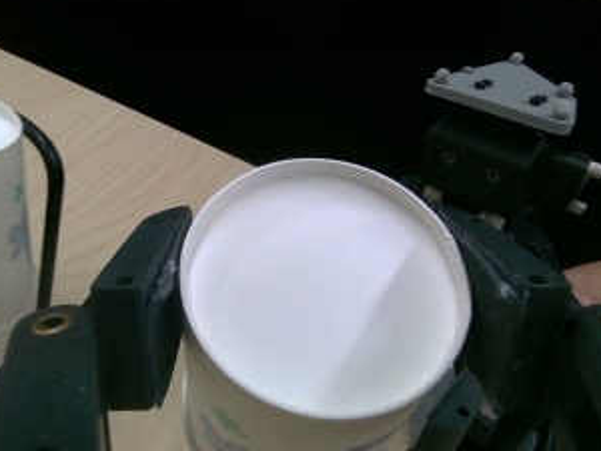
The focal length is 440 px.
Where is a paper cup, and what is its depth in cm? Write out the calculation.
Position in the image: (325, 285)
Opposite edges: (183, 304), (469, 304)
Size in pixels = 469 - 183 = 286 px
True size ≈ 5.1 cm
Distance from the camera = focal length × true size / size in pixels = 440 × 5.1 / 286 = 7.8 cm
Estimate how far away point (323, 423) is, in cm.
6.8
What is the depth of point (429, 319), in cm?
7.8
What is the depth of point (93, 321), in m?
0.069
